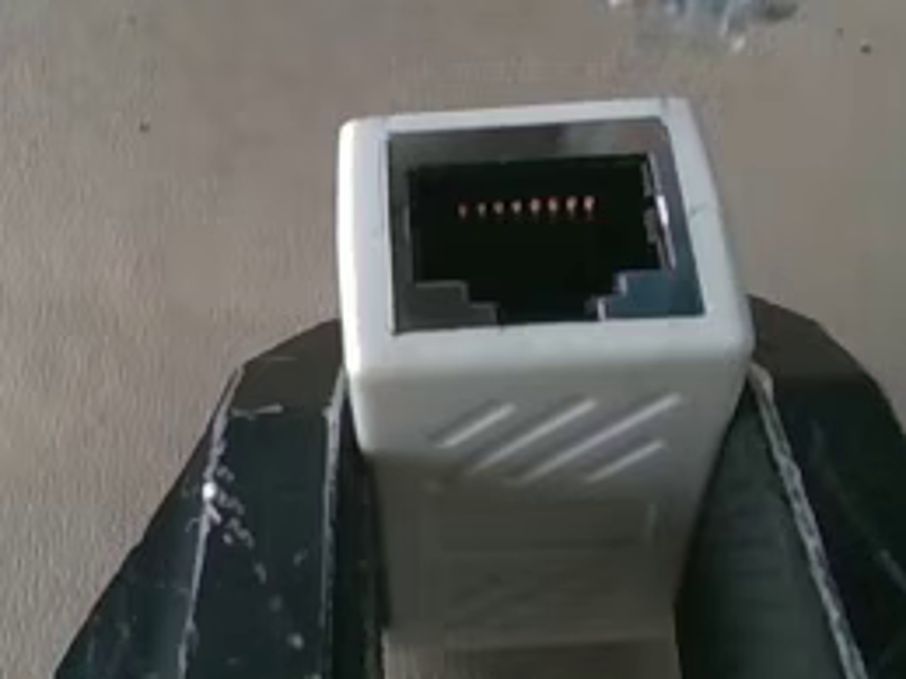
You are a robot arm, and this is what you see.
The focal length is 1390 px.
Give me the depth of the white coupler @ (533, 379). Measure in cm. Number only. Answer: 6.9
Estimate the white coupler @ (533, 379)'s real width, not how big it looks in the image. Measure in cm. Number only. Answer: 2.0
